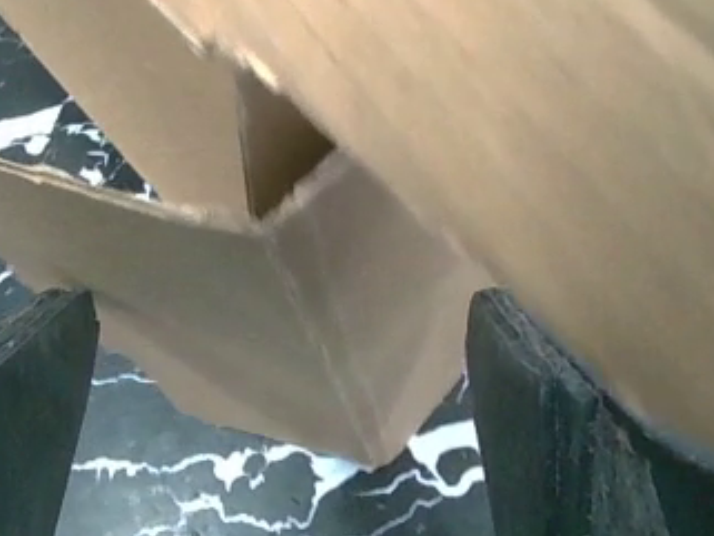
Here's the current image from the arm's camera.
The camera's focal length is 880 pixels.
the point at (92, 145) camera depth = 296 mm
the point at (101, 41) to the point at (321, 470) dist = 170 mm
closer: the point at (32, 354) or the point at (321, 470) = the point at (32, 354)
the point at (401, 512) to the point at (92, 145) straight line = 158 mm
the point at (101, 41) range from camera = 307 mm
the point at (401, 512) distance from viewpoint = 249 mm
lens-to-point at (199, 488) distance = 255 mm
